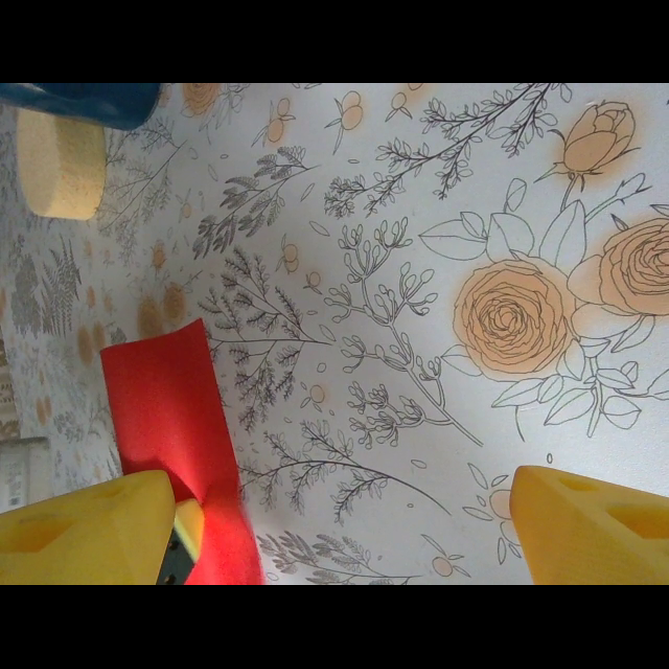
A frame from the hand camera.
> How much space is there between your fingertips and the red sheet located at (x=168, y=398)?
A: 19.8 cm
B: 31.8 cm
A
